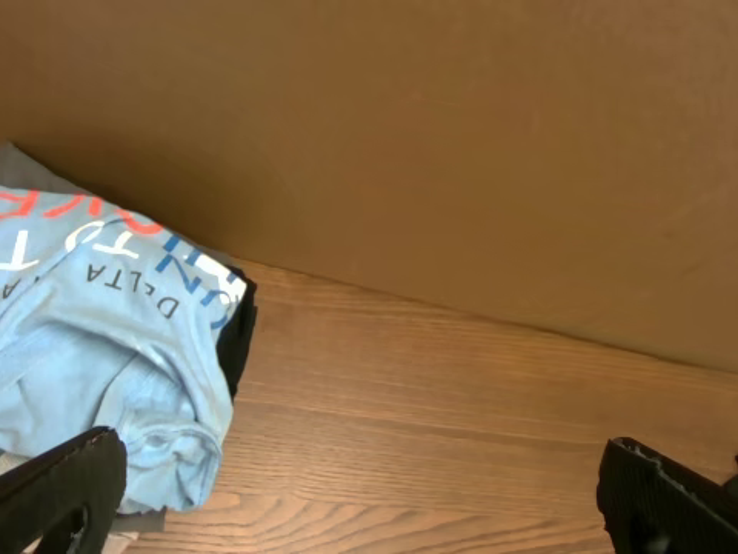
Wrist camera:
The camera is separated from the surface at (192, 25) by 32 centimetres.
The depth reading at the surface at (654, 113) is 37 centimetres.
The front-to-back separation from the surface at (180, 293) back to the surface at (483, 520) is 19 centimetres.
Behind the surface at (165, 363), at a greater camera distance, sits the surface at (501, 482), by 26 centimetres.
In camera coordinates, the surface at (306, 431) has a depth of 52 centimetres.
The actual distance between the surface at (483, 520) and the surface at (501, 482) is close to 5 centimetres.
